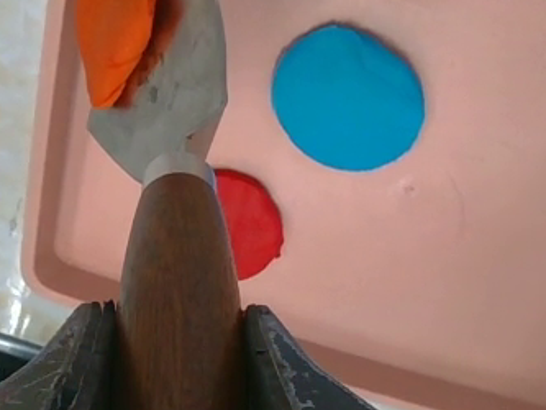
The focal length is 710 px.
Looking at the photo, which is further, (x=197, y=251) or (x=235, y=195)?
(x=235, y=195)

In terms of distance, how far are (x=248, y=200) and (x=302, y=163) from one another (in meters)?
0.03

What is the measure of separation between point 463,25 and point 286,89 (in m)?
0.07

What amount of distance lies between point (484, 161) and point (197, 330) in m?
0.23

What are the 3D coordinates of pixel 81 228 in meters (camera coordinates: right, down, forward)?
(-0.098, 0.012, 0.353)

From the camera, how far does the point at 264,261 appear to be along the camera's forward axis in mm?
350

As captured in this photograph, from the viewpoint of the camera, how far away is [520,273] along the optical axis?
1.157 ft

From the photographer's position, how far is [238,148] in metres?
0.33

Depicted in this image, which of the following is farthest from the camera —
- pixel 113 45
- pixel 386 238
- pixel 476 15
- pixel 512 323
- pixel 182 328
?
pixel 512 323

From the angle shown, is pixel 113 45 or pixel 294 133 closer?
pixel 113 45

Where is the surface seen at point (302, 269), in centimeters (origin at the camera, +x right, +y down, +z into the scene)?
(1.4, 3.3, 35.9)

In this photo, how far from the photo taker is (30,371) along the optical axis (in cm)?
10.0

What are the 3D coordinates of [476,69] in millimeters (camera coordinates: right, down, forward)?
(82, -55, 301)

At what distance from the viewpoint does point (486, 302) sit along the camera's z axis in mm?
363

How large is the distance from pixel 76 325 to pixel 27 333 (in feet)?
1.06

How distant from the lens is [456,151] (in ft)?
1.05

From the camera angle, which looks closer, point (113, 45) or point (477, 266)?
point (113, 45)

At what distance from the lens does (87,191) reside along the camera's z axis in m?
0.34

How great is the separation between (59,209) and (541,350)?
0.26 m

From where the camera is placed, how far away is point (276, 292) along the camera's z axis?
36.8cm

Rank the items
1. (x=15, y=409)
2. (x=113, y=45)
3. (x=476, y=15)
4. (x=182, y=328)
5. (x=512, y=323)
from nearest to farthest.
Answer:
(x=15, y=409)
(x=182, y=328)
(x=113, y=45)
(x=476, y=15)
(x=512, y=323)

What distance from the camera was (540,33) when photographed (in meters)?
0.29

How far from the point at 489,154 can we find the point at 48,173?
19.7 centimetres
